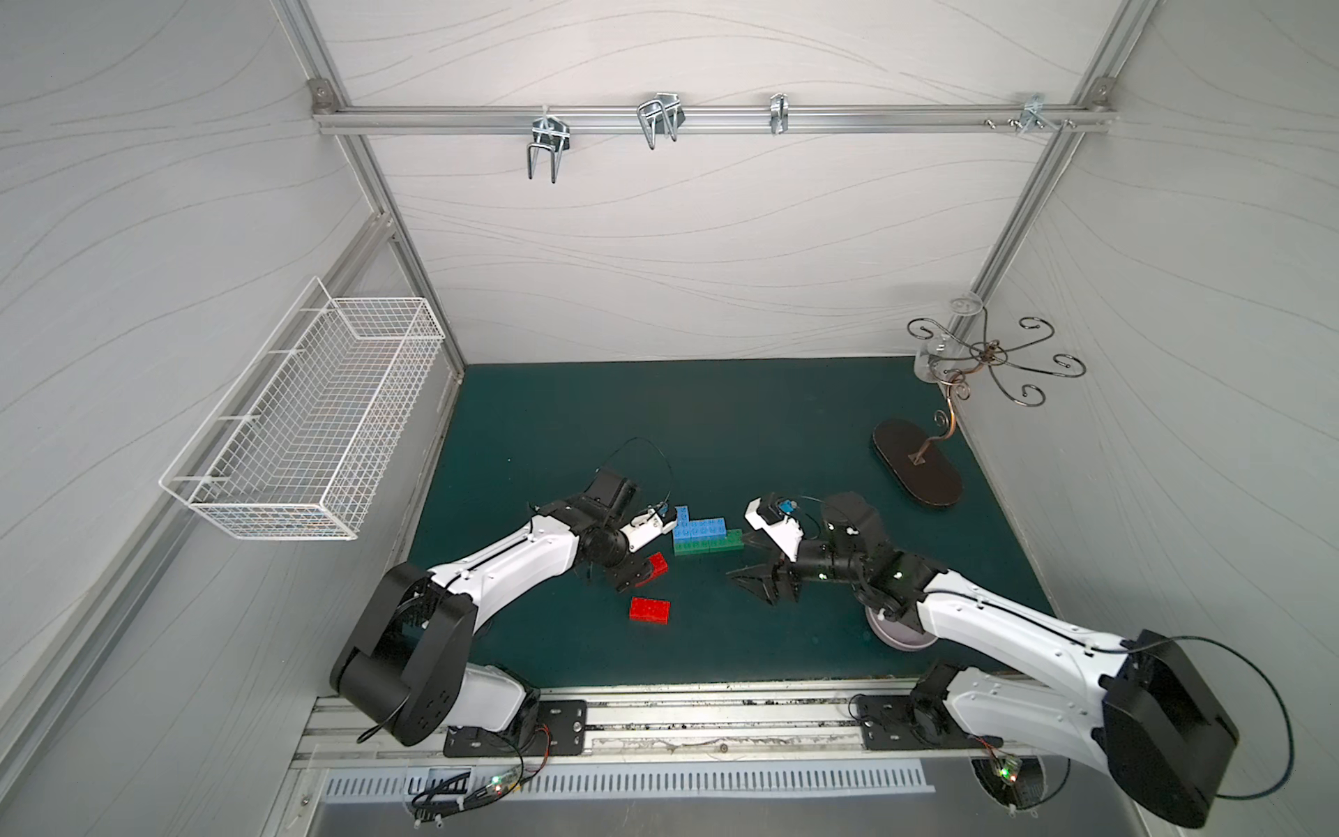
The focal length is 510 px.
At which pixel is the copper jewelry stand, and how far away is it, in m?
(931, 466), 1.035 m
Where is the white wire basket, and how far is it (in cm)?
(302, 446), 69.6 cm
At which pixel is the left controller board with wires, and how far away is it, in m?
(432, 792), 0.709 m
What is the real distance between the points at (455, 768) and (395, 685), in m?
0.42
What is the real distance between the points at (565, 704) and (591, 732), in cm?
5.4
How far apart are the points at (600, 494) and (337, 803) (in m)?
0.56
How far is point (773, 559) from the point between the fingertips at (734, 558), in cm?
9.0
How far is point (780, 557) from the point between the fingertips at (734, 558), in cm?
9.7
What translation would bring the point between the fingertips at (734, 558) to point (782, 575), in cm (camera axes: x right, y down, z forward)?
5.7, -0.2, -8.9
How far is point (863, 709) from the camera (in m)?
0.77
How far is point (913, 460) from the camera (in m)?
1.05
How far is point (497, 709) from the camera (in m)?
0.61
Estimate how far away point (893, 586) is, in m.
0.61
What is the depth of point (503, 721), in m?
0.62
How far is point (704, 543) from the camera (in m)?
0.94
